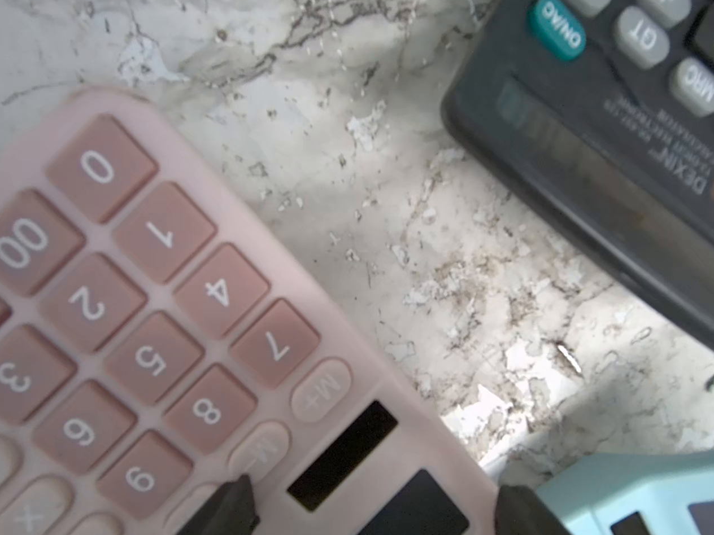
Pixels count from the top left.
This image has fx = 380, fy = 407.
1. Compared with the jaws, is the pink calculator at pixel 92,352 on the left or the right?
Left.
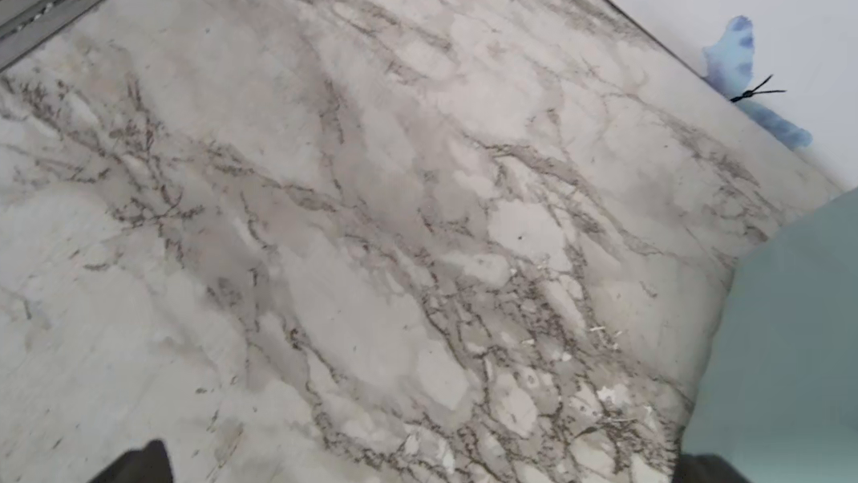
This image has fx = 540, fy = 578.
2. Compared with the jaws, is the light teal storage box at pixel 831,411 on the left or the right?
Right.
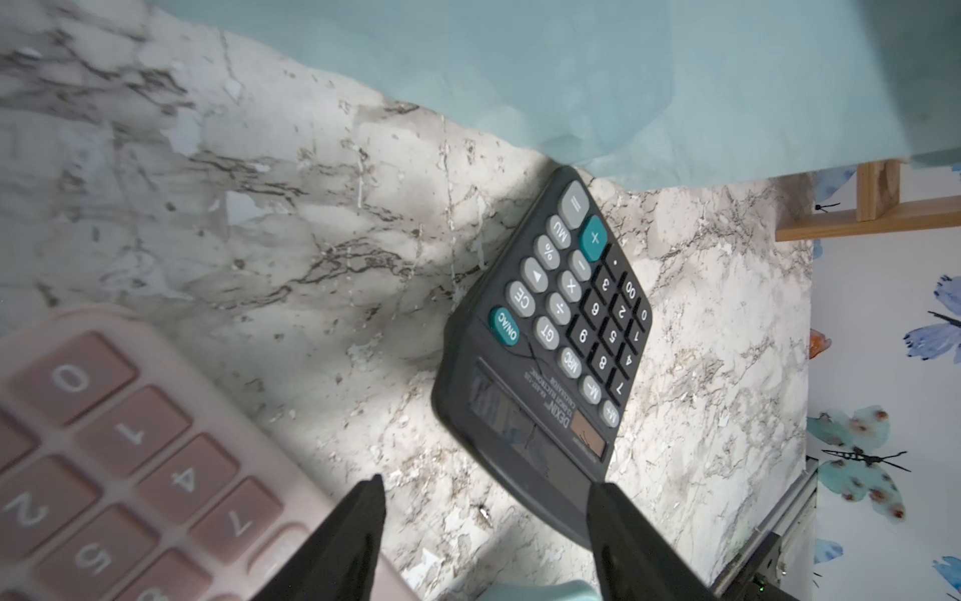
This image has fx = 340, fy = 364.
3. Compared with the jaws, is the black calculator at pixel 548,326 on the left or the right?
Right.
